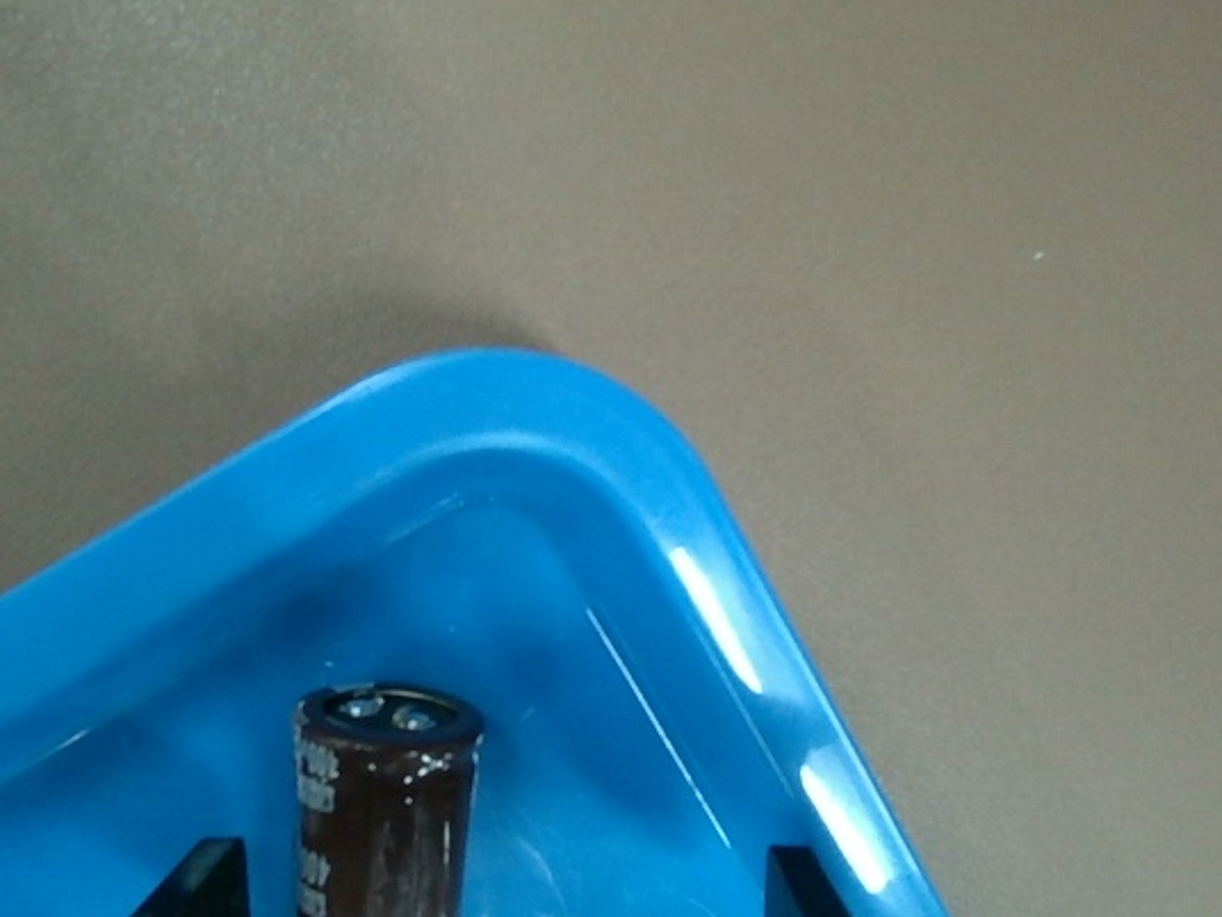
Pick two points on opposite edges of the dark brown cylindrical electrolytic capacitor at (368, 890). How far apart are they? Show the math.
Physical span ~ 2.3 cm
Edges: (299, 886), (459, 897)
Apparent span = sqrt((459 - 299)**2 + (897 - 886)**2) = 160 px
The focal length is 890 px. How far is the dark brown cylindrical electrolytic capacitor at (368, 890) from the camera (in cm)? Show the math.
Depth = focal length * physical span / apparent span = 890 * 2.3 / 160 = 12.8 cm
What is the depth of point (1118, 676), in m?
0.18
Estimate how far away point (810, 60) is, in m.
0.15
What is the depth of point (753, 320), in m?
0.15
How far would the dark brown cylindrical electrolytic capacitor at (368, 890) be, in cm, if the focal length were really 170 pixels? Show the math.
Depth = focal length * physical span / apparent span = 170 * 2.3 / 160 = 2.4 cm
